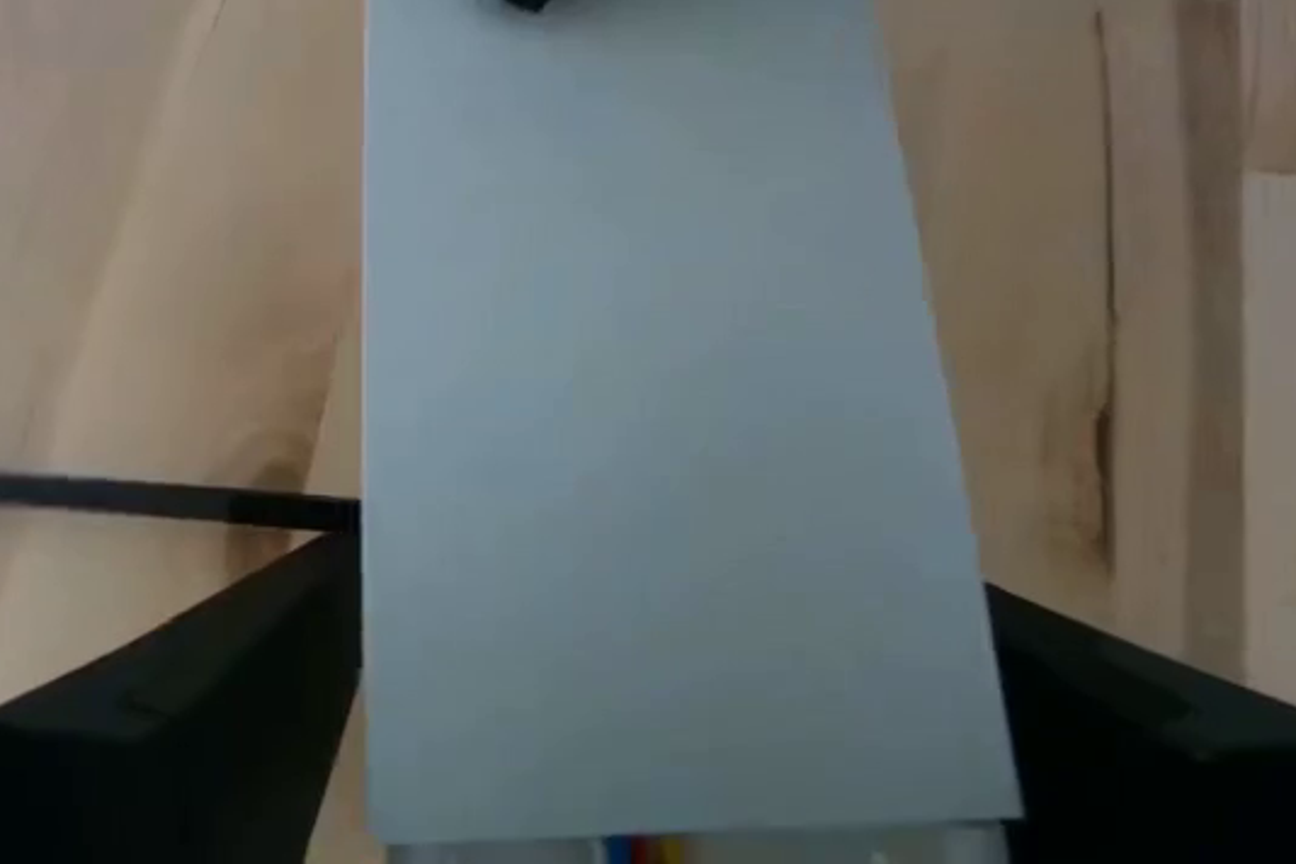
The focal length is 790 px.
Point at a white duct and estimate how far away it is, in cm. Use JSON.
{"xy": [656, 428], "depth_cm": 7.3}
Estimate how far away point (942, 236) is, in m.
0.121
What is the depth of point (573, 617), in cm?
6.9
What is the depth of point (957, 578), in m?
0.069
